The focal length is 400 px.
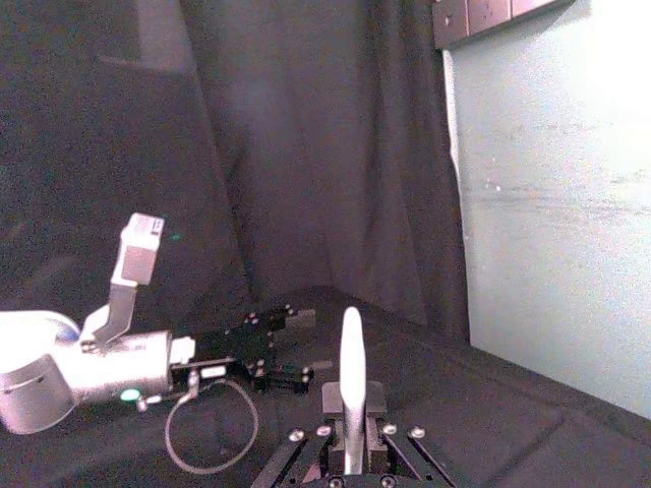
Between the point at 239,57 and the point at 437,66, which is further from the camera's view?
the point at 437,66

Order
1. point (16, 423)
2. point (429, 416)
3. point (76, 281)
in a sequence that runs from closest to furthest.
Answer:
point (16, 423) → point (429, 416) → point (76, 281)

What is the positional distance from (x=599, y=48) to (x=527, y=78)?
0.118 meters

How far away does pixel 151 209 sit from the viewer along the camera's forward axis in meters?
0.755

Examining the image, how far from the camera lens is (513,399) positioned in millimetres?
443

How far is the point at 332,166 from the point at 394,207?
0.552 feet

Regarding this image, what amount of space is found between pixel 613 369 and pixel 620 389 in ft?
0.119

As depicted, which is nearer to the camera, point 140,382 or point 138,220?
point 138,220

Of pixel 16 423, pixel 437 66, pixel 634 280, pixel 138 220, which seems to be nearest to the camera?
pixel 138 220

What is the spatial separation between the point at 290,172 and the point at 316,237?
0.513 feet

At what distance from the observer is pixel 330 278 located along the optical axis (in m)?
0.936

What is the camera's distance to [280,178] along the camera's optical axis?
33.09 inches

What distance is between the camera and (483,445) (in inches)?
15.28

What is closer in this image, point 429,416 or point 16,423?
point 16,423

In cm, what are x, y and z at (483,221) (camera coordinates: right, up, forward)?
(34.2, 5.1, 86.1)

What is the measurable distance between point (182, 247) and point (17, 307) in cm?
29.8

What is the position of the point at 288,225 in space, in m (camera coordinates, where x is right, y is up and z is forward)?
(-0.079, 0.043, 0.871)

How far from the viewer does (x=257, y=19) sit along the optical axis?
0.753 m

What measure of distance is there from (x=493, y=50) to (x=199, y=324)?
0.778 metres

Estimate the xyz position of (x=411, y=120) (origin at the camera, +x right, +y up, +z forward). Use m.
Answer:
(0.185, 0.266, 0.853)

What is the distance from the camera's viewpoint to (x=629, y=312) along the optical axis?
654 millimetres

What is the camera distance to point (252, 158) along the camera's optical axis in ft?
2.664

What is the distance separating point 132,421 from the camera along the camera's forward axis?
0.502 meters
